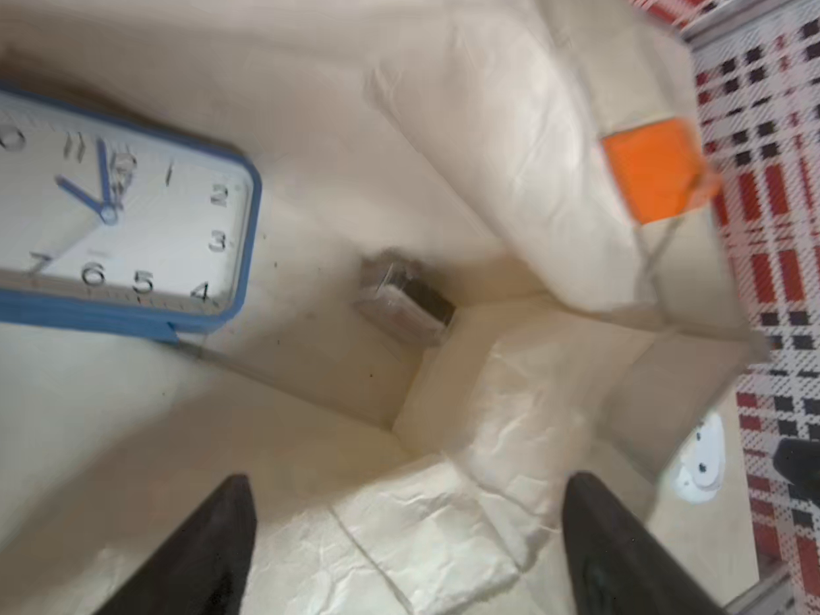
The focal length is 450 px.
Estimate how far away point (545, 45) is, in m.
0.17
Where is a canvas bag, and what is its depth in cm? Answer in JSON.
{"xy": [452, 130], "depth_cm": 20.7}
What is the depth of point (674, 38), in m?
0.67
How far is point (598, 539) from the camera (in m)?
0.08
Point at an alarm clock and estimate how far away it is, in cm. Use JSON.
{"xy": [82, 206], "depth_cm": 23.2}
